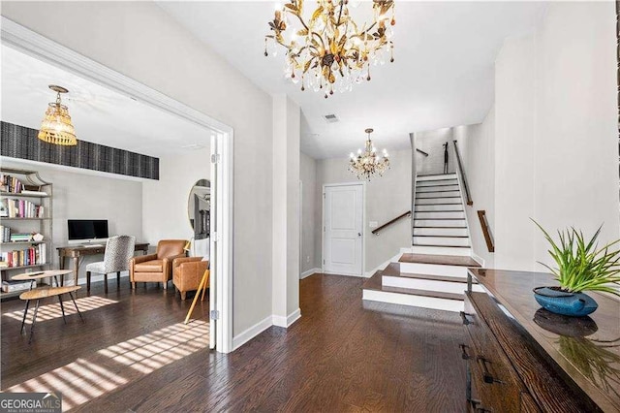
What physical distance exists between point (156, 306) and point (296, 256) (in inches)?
92.8

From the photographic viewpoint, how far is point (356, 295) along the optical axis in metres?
4.54

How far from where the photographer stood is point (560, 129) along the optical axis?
66.2 inches

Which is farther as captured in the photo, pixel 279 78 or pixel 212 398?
pixel 279 78

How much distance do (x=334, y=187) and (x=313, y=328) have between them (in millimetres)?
4013

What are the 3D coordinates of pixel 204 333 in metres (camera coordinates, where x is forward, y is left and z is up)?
(2.98, 1.20, -1.45)

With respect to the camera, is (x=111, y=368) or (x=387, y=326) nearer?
(x=111, y=368)

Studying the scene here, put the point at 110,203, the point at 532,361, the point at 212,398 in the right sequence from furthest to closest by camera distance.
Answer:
the point at 110,203
the point at 212,398
the point at 532,361

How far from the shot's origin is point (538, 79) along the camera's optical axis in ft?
6.89

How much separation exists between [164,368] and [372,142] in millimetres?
4841

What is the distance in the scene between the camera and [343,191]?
6.52 m

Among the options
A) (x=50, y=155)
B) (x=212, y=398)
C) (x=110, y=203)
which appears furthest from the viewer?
(x=110, y=203)

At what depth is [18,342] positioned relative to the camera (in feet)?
8.97

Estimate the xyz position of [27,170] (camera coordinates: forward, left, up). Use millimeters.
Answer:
(4637, 5007, 644)

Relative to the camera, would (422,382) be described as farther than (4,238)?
No

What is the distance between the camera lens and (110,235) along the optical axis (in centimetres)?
584

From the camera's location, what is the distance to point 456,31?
7.08 ft

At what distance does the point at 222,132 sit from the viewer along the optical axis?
2.51m

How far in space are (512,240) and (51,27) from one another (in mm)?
3414

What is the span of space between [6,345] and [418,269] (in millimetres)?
5193

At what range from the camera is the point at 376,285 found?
4398 mm

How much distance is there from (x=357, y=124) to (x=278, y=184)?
1.90 metres

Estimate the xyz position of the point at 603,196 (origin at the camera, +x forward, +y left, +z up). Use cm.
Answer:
(121, -136, 5)
